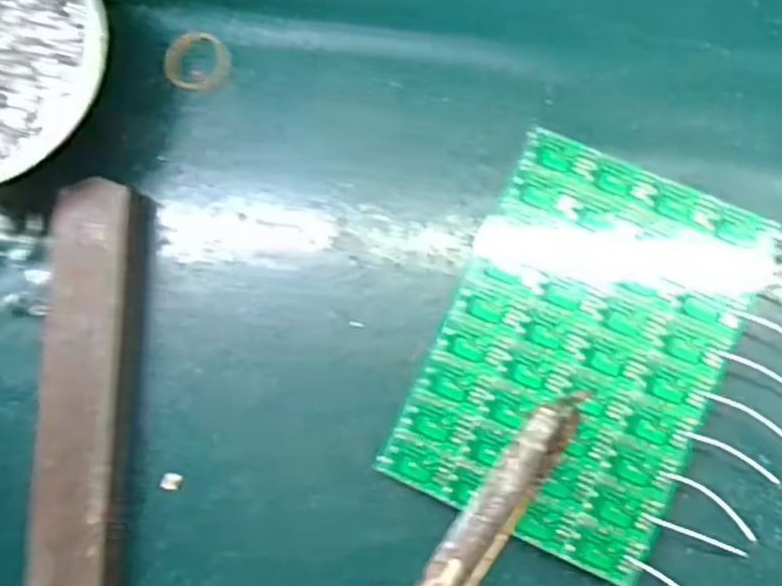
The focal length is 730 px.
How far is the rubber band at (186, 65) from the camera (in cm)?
36.3
